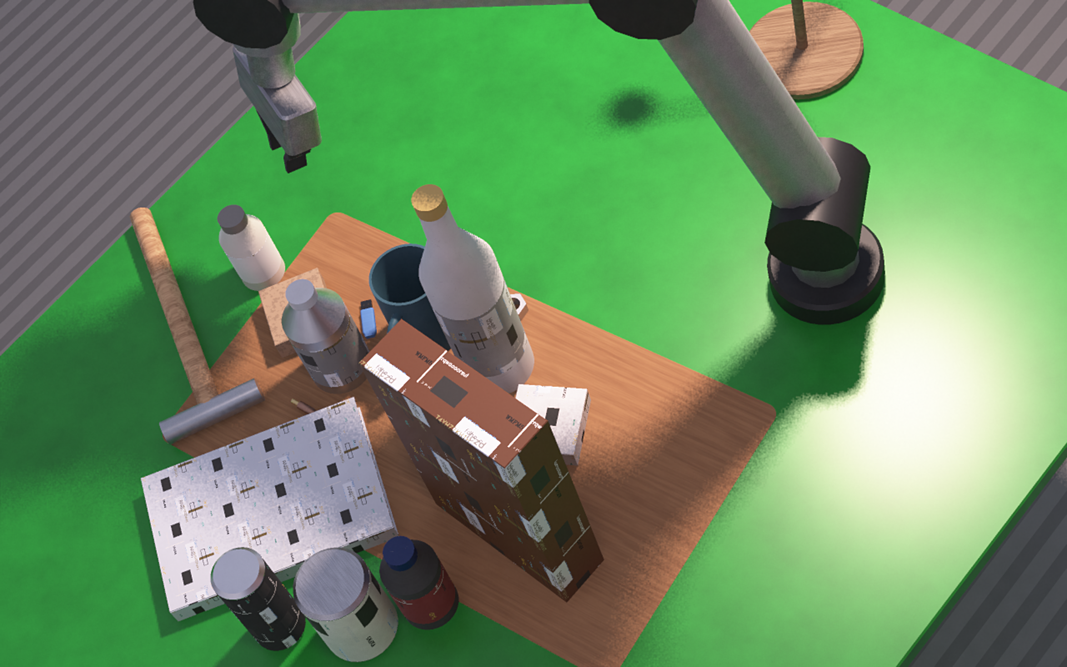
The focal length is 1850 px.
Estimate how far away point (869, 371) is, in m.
1.841
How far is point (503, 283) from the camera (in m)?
1.800
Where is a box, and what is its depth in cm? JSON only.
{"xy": [484, 458], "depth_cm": 156.5}
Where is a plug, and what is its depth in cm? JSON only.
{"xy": [303, 406], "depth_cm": 194.5}
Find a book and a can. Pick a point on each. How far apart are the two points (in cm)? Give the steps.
Book: pixel (268, 503), depth ≈ 187.5 cm
Can: pixel (257, 599), depth ≈ 171.5 cm
Difference across the image ≈ 7.6 cm
Depth difference = 187.5 - 171.5 = 16.0 cm
Total distance = √(difference across the image² + depth difference²) = √(7.6² + 16.0²) = 17.7 cm
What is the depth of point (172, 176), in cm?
313.6
